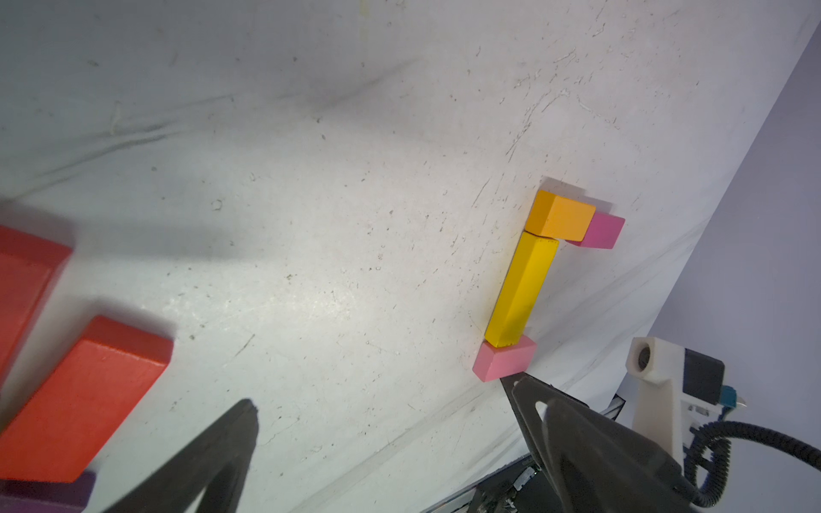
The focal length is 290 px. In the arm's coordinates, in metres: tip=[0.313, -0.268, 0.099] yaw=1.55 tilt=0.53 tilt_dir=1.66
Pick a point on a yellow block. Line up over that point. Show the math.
Yellow block: pixel (534, 253)
Where the gripper would land: (331, 297)
Gap right in the image ≈ 0.149 m
Gap up in the image ≈ -0.002 m
Image right, in the arm's axes = (cos(yaw), sin(yaw)) = (cos(1.55), sin(1.55)) = (0.021, 1.000)
Image up, in the arm's axes = (-sin(yaw), cos(yaw)) = (-1.000, 0.021)
Move = gap right * image right + gap up * image up = 0.149 * (0.021, 1.000) + (-0.002) * (-1.000, 0.021) = (0.005, 0.149) m
New position = tip + move = (0.313, -0.268) + (0.005, 0.149) = (0.318, -0.119) m
Length of the move = sqrt(0.005^2 + 0.149^2) = 0.149 m
Already lined up (within 0.02 m)? 0.149 >= 0.02, so no
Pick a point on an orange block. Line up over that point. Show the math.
Orange block: pixel (118, 358)
Where the gripper would land: (331, 297)
Gap right in the image ≈ -0.083 m
Gap up in the image ≈ 0.008 m (measured parallel to the ground, though from here the point appears below the landing spot)
Image right, in the arm's axes = (cos(yaw), sin(yaw)) = (cos(1.55), sin(1.55)) = (0.021, 1.000)
Image up, in the arm's axes = (-sin(yaw), cos(yaw)) = (-1.000, 0.021)
Move = gap right * image right + gap up * image up = -0.083 * (0.021, 1.000) + 0.008 * (-1.000, 0.021) = (-0.010, -0.083) m
New position = tip + move = (0.313, -0.268) + (-0.010, -0.083) = (0.303, -0.351) m
Length of the move = sqrt((-0.010)^2 + (-0.083)^2) = 0.084 m
Already lined up (within 0.02 m)? 0.084 >= 0.02, so no
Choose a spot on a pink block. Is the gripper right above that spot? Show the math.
Pink block: pixel (500, 362)
Where the gripper would land: (331, 297)
Gap right in the image ≈ 0.134 m
Gap up in the image ≈ -0.095 m
Image right, in the arm's axes = (cos(yaw), sin(yaw)) = (cos(1.55), sin(1.55)) = (0.021, 1.000)
Image up, in the arm's axes = (-sin(yaw), cos(yaw)) = (-1.000, 0.021)
Move = gap right * image right + gap up * image up = 0.134 * (0.021, 1.000) + (-0.095) * (-1.000, 0.021) = (0.098, 0.132) m
New position = tip + move = (0.313, -0.268) + (0.098, 0.132) = (0.411, -0.136) m
Length of the move = sqrt(0.098^2 + 0.132^2) = 0.164 m
Lined up (within 0.02 m)? 0.164 >= 0.02, so no
